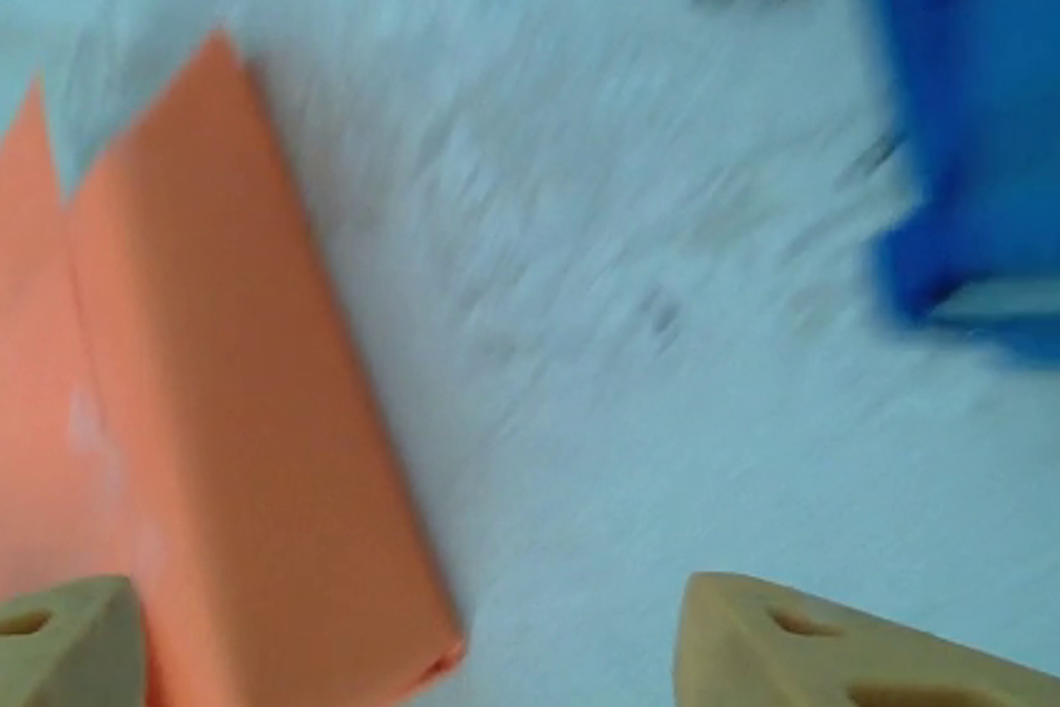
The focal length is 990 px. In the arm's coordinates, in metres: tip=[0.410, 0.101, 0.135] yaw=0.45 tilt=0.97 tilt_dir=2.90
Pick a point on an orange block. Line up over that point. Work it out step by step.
Orange block: at (169, 422)
Going straight down, the gripper lands at: (931, 493)
Offset right in the picture: about -0.156 m
Offset up in the picture: about 0.008 m
Picture right, in the arm's axes = (cos(yaw), sin(yaw)) = (cos(0.45), sin(0.45)) = (0.900, 0.435)
Picture up, in the arm's axes = (-sin(yaw), cos(yaw)) = (-0.435, 0.900)
Move = offset right * picture right + offset up * picture up = -0.156 * (0.900, 0.435) + 0.008 * (-0.435, 0.900) = (-0.144, -0.061) m
Target = tip + move = (0.410, 0.101) + (-0.144, -0.061) = (0.266, 0.040) m
Distance to move = sqrt((-0.144)^2 + (-0.061)^2) = 0.156 m
Lined up to begin with (within 0.02 m)? 0.156 >= 0.02, so no
